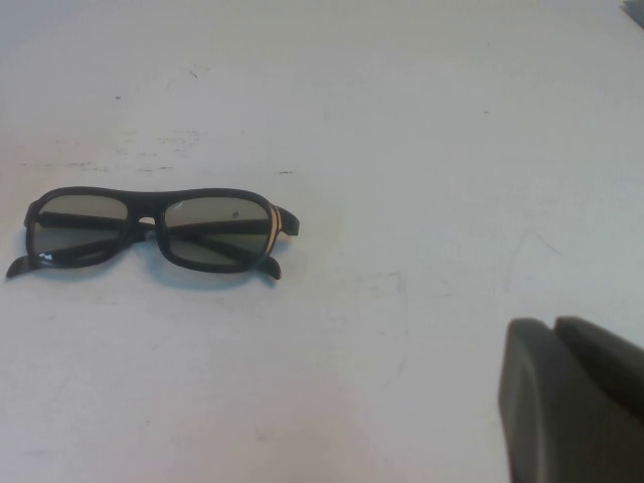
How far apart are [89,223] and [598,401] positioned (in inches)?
12.00

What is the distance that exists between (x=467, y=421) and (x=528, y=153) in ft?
0.678

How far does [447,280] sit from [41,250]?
21.7 centimetres

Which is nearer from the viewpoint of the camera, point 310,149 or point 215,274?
point 215,274

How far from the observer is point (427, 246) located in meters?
0.338

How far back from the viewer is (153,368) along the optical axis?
0.928ft

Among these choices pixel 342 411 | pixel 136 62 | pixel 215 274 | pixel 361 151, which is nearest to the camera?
pixel 342 411

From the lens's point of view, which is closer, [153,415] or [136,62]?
[153,415]

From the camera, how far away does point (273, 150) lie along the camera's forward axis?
0.407 m

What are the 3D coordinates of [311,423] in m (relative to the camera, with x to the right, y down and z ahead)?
(-0.004, 0.071, 0.259)

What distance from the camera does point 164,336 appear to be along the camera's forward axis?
0.296 metres

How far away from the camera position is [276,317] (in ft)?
0.996

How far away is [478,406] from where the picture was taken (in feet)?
0.873

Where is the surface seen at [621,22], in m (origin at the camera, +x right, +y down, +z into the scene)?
(0.259, -0.200, 0.529)

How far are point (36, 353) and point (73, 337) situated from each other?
0.058 ft

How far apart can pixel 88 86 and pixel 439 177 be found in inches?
11.24

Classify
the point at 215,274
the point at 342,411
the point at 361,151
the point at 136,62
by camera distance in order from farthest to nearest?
1. the point at 136,62
2. the point at 361,151
3. the point at 215,274
4. the point at 342,411

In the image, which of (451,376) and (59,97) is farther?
(59,97)

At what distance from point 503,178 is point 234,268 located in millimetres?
179

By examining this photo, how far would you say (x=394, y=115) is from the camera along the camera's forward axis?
436mm

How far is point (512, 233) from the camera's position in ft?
1.127

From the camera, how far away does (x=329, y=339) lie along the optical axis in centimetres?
29.3

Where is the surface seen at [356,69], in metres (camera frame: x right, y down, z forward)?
(0.029, -0.147, 0.486)
